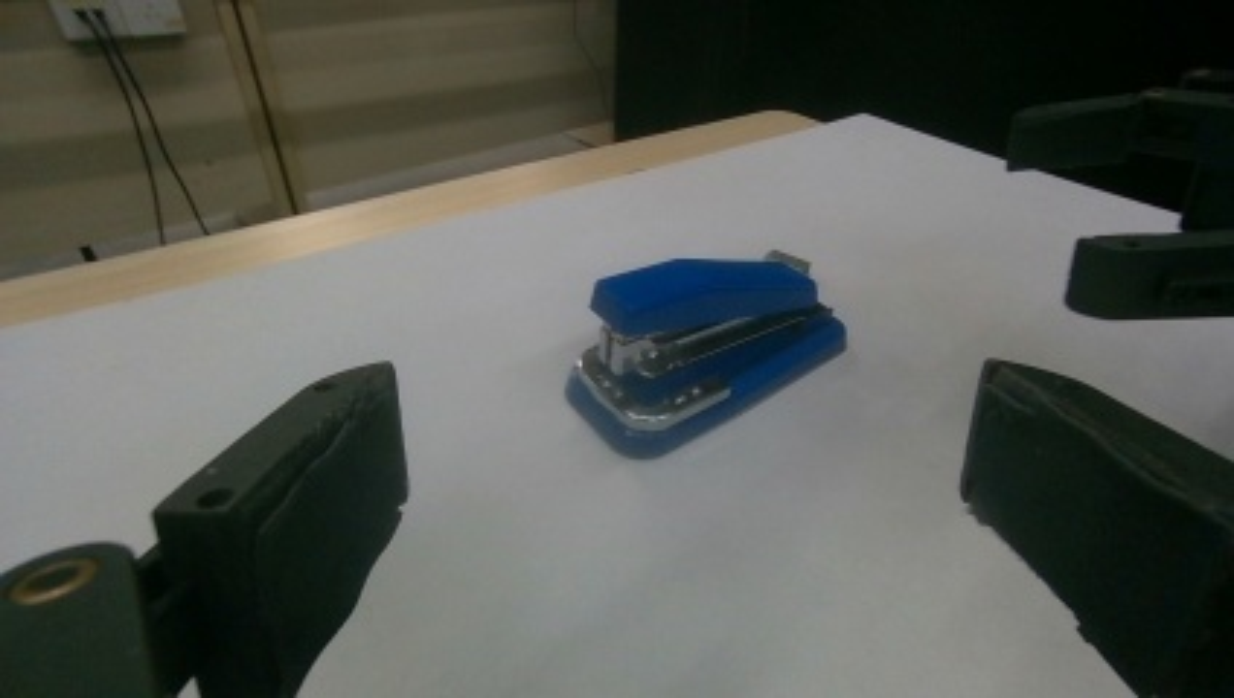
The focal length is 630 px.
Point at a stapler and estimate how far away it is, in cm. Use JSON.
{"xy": [717, 330], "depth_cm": 26.4}
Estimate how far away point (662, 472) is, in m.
0.238
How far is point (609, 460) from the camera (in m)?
0.242
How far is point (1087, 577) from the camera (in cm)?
7.1
